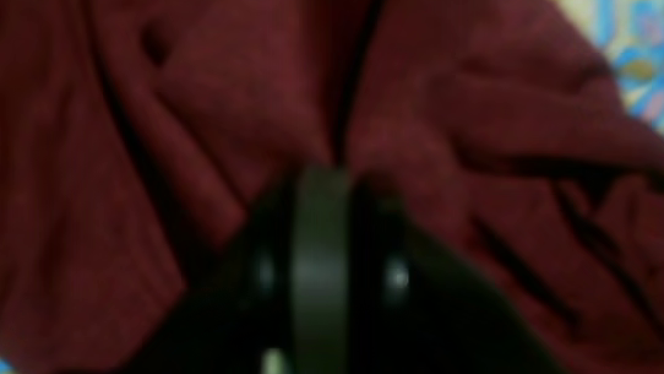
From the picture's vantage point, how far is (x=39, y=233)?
15.5 centimetres

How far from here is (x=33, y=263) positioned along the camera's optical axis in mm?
154

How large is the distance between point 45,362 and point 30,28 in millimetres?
77

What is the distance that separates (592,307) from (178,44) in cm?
14.4

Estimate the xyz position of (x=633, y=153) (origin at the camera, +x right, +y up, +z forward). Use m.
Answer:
(0.094, 0.010, 0.209)

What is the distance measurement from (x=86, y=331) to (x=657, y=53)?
0.717ft

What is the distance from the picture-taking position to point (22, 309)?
0.153m

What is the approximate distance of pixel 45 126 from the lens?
0.157 meters

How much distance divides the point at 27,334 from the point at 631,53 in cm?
21.8

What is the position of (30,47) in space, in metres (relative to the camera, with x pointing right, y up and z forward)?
(-0.069, 0.031, 0.158)

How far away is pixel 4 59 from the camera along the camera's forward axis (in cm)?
15.6

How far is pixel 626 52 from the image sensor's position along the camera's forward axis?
0.811ft

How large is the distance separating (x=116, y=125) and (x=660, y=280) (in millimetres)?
172

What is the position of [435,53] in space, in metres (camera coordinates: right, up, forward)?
(0.029, 0.037, 0.196)

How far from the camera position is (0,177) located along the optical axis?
6.00 inches

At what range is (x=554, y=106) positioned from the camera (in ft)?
0.666

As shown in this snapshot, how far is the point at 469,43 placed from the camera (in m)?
0.202
